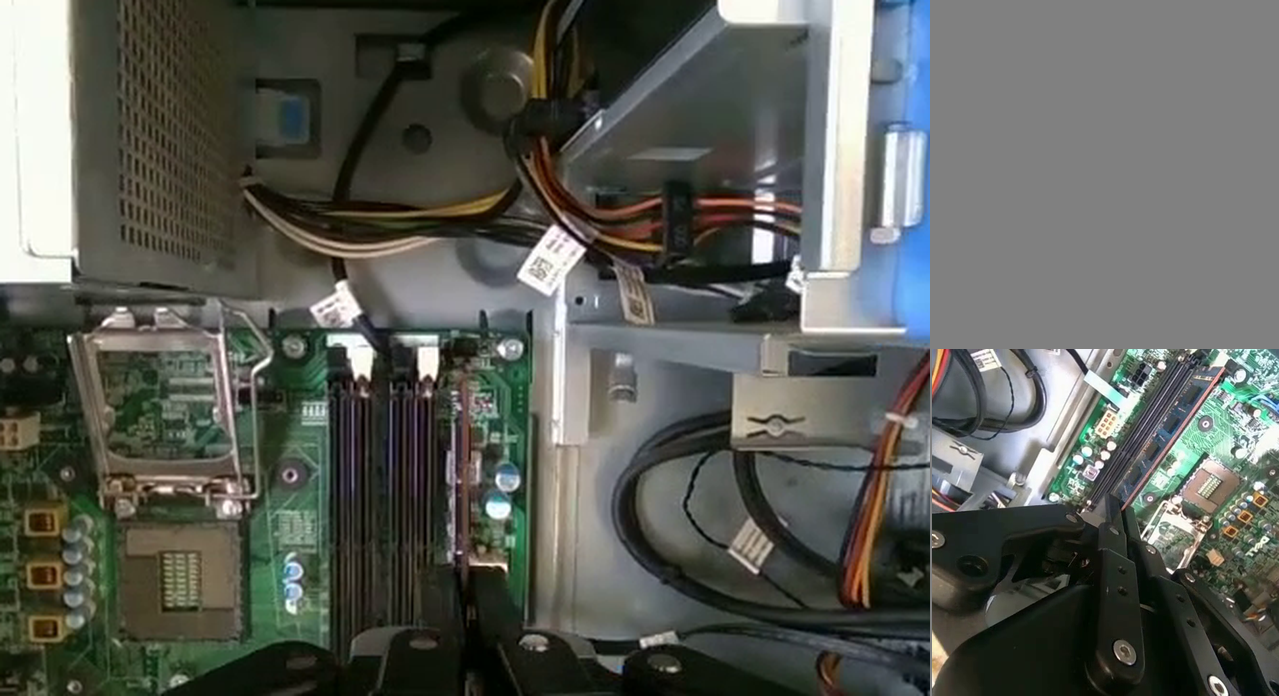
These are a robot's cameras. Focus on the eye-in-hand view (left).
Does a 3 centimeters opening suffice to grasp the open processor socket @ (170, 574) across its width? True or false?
False

